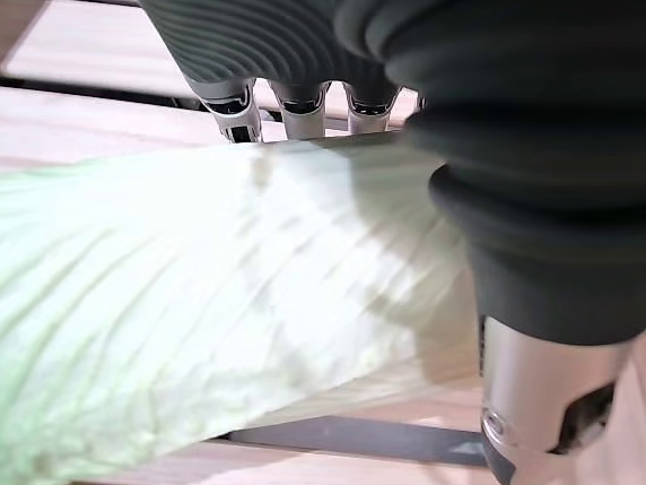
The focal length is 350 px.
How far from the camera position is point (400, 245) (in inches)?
4.64

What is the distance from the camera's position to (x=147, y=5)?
81 millimetres

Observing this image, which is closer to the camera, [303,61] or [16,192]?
[303,61]

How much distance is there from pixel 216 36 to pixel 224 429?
0.111 m

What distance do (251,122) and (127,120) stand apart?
10.9 cm

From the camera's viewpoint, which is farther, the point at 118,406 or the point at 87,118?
the point at 87,118

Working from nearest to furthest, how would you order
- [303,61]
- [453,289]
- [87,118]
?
1. [303,61]
2. [453,289]
3. [87,118]

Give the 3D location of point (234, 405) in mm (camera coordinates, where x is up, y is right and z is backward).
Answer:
(-52, -28, -110)

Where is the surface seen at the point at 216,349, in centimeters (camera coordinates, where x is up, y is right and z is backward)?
(-3.4, -3.4, -11.0)

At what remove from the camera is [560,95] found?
4.4cm

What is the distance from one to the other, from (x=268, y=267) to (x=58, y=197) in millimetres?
77

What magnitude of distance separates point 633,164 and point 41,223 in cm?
15.6

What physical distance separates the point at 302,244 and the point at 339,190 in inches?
0.99

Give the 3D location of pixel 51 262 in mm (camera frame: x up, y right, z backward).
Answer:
(-7, -90, -120)

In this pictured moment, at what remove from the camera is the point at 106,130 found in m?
0.204

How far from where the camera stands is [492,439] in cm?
7.7

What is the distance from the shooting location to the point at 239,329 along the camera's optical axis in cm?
11.2

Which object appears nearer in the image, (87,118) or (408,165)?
(408,165)

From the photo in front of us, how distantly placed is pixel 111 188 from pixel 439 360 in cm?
12.8

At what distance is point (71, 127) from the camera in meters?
0.205

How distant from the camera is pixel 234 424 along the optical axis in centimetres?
11.3

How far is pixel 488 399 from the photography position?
0.075m

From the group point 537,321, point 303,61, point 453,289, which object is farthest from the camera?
point 453,289
